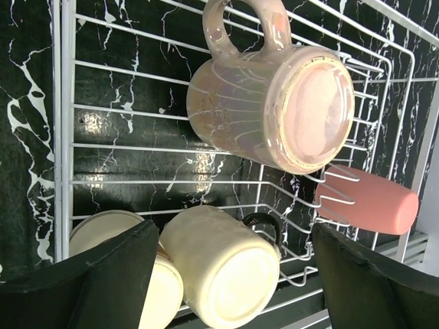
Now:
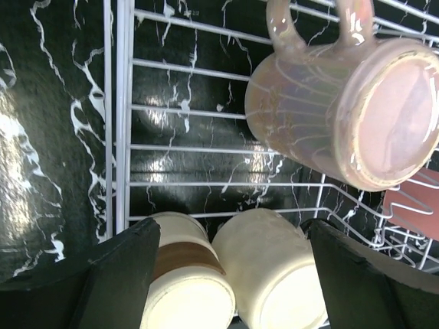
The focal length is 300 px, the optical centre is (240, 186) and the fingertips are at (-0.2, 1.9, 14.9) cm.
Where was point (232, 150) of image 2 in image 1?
[175, 149]
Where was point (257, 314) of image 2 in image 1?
[205, 301]
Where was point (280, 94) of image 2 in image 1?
[218, 95]
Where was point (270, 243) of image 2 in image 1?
[213, 233]
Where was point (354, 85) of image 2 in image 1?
[277, 82]
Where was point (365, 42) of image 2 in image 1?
[285, 48]
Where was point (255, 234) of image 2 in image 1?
[199, 227]
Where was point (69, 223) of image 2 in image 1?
[4, 226]
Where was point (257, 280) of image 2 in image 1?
[202, 268]
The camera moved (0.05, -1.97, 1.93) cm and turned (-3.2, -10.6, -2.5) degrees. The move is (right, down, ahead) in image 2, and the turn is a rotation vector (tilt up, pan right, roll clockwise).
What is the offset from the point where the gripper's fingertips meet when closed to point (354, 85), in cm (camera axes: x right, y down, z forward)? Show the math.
In image 1: (277, 82)
Lens distortion: small
Without the rotation = (277, 82) rotated by (3.2, 10.6, 2.5) degrees = (342, 61)
Parallax in y = 61 - 85 = -24 px
Pixels from centre = 61 - 186 = -125 px
Depth = (focal length · move down - pixels from centre · move ahead) / parallax = (300 · (-1.97) - (-125) · 1.93) / (-24) = (-591 - (-241.25)) / (-24) = -349.75 / (-24) = 14.6 cm
Right of the camera = (x - centre x) · depth / focal length = (354 - 240) · 14.6 / 300 = 5.5 cm
Down from the camera = (y - centre y) · depth / focal length = (85 - 186) · 14.6 / 300 = -4.9 cm
From the fingertips = (right, down, depth) - fingertips = (5.5, -4.9, 14.6) - (-0.2, 1.9, 14.9) = (5.7, -6.8, -0.3) cm
If I closed now, would that point be between the fingertips? no
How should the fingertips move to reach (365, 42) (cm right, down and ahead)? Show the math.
In image 1: (285, 48)
Lens distortion: small
Without the rotation = (285, 48) rotated by (3.2, 10.6, 2.5) degrees = (353, 23)
Parallax in y = 23 - 42 = -19 px
Pixels from centre = 23 - 186 = -163 px
Depth = (focal length · move down - pixels from centre · move ahead) / parallax = (300 · (-1.97) - (-163) · 1.93) / (-19) = (-591 - (-314.59)) / (-19) = -276.41 / (-19) = 14.5 cm
Right of the camera ≈ 6.2 cm
Down from the camera ≈ -7.1 cm
From the fingertips = (right, down, depth) - fingertips = (6.2, -7.1, 14.5) - (-0.2, 1.9, 14.9) = (6.4, -9.0, -0.4) cm
If I closed now, would that point be between the fingertips? no
